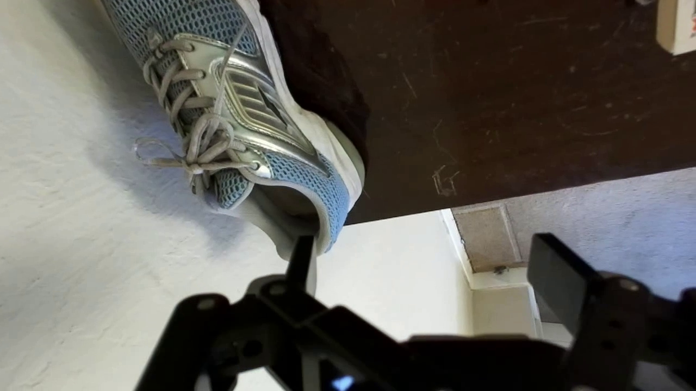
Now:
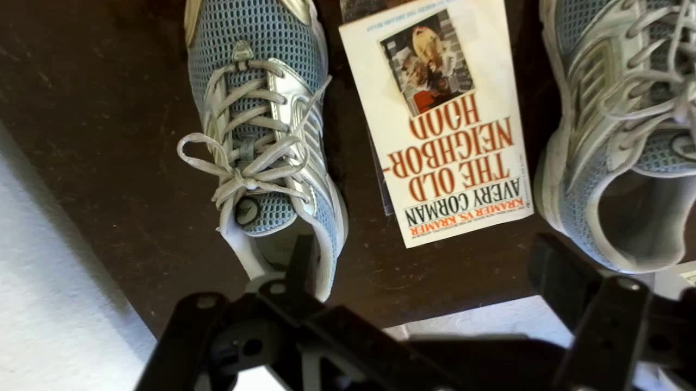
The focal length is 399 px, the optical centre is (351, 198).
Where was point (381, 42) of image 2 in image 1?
out of view
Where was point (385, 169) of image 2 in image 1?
out of view
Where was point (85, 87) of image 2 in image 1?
out of view
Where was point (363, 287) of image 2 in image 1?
[548, 133]
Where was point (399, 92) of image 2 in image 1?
out of view
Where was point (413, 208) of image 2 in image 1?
out of view
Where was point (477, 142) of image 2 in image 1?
out of view
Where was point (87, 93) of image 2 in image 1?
out of view
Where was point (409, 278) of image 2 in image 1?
[620, 119]
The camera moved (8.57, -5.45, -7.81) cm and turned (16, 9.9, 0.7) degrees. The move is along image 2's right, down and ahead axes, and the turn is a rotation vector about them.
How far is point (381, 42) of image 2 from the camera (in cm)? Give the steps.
Same point in image 1: out of view, so can't triangulate
Depth by eye ≈ 26.7 cm
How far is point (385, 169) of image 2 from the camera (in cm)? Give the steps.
Same point in image 1: out of view, so can't triangulate
Depth by eye ≈ 30.5 cm
